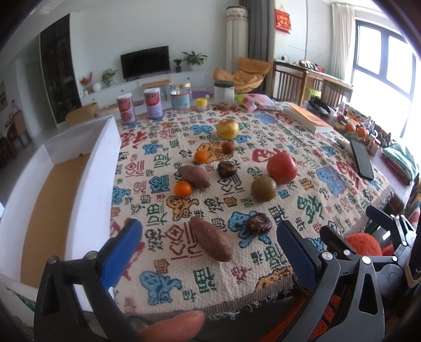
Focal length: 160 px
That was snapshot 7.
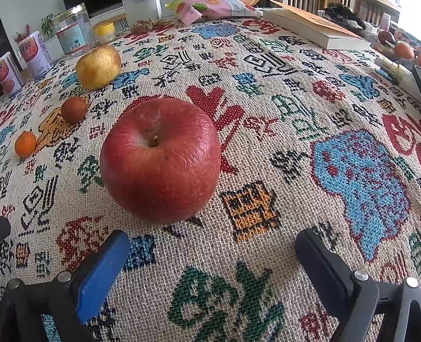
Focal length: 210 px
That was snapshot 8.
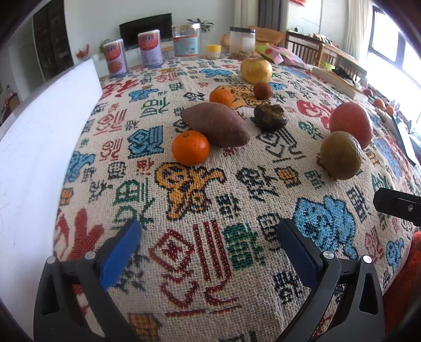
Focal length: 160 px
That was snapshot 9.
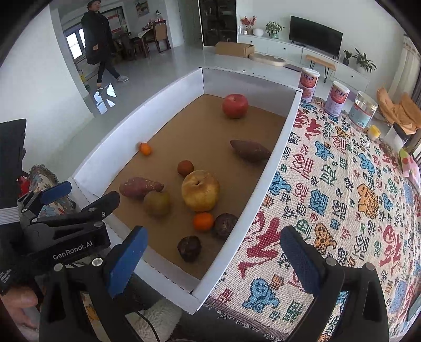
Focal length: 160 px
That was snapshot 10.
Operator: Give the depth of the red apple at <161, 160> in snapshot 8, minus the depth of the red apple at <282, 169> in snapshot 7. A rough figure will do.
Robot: -21 centimetres
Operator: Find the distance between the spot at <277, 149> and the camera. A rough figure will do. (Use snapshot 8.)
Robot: 15 centimetres
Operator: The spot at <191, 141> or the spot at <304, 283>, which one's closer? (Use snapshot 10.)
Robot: the spot at <304, 283>
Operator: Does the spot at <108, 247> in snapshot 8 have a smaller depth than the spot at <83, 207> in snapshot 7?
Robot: yep
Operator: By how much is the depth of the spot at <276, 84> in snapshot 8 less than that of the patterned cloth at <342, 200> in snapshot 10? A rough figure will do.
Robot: 6 centimetres
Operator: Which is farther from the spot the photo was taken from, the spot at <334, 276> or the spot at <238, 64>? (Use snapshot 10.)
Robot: the spot at <238, 64>
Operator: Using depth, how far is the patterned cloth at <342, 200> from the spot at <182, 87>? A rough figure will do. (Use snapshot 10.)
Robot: 48 centimetres
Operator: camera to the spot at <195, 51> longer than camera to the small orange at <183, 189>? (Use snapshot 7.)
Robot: yep
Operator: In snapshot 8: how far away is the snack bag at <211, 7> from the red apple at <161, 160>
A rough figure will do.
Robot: 43 centimetres
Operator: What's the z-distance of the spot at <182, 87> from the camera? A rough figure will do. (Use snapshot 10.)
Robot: 39 centimetres
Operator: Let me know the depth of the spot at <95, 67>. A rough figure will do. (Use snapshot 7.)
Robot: 194 centimetres
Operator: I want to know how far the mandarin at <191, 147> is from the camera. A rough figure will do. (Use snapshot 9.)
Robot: 13 centimetres
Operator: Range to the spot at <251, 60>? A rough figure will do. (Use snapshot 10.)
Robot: 205 centimetres
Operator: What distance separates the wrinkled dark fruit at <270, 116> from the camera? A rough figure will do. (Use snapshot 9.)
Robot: 17 centimetres
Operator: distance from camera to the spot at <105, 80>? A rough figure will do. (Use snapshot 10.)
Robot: 237 centimetres
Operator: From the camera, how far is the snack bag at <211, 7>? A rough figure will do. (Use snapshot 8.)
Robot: 35 centimetres
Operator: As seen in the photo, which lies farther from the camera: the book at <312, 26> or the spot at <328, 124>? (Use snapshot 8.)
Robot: the book at <312, 26>
